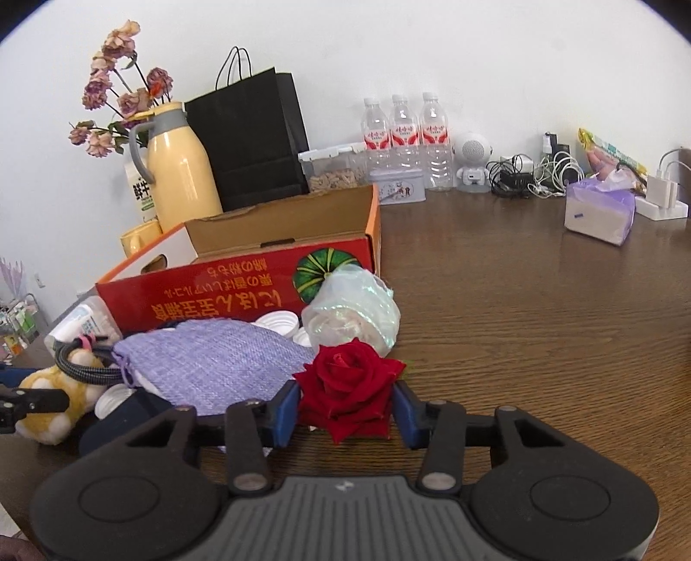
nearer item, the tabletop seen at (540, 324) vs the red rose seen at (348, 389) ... The red rose.
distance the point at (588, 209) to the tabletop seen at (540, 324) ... 26.0cm.
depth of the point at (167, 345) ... 19.9cm.
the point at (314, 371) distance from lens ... 14.4cm.
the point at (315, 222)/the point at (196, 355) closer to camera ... The point at (196, 355).
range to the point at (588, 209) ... 33.8cm.
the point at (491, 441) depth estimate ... 8.7cm.
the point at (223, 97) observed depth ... 55.3cm.
